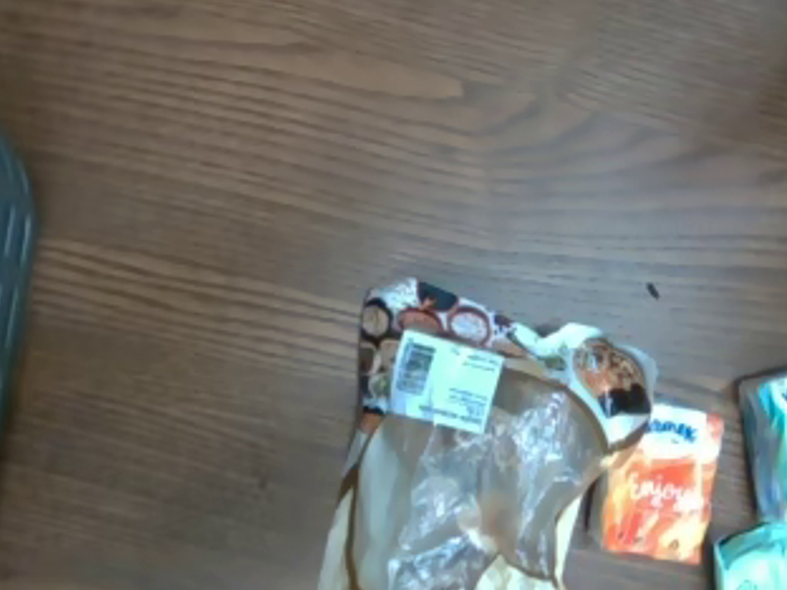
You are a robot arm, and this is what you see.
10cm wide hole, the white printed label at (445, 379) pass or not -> Yes
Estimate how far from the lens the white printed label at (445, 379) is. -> Approximately 37.7cm
